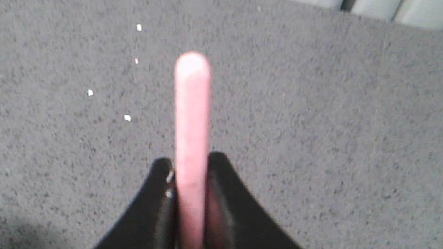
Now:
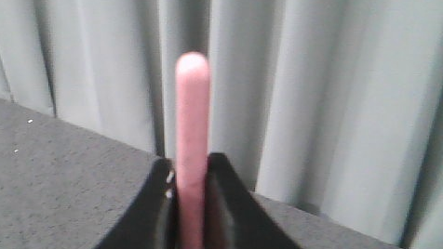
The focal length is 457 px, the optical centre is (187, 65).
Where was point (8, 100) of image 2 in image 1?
out of view
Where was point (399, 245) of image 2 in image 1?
[340, 7]
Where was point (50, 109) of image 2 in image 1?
out of view
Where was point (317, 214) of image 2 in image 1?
out of view
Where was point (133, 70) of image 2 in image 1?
out of view
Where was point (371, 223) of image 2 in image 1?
out of view
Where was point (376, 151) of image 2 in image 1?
out of view
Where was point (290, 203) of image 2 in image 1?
out of view
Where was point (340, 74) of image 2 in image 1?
out of view
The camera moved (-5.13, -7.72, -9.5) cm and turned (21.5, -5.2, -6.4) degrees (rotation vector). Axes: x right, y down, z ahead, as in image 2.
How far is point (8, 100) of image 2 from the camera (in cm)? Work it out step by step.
In image 1: out of view, so can't triangulate
Depth by eye ≈ 82.6 cm
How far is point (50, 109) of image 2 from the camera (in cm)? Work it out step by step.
In image 1: out of view, so can't triangulate
Depth by eye ≈ 78.7 cm
